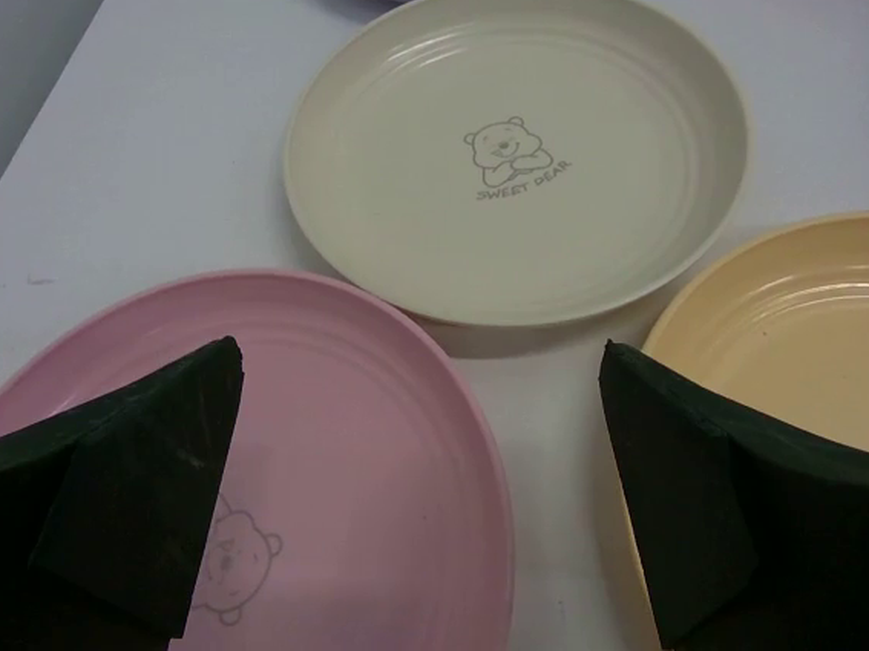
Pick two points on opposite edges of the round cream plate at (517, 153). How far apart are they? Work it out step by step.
True span ≈ 20.0 cm
Edges: (285, 153), (747, 153)
Span in the image = 747 − 285 = 462 px
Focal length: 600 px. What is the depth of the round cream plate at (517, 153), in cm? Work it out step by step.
Depth = focal length × true span / span in the image = 600 × 20.0 / 462 = 26.0 cm
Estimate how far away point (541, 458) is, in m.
0.208
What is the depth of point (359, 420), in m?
0.216
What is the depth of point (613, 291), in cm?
23.3
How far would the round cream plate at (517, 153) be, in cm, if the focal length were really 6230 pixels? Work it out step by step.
Depth = focal length × true span / span in the image = 6230 × 20.0 / 462 = 269.7 cm
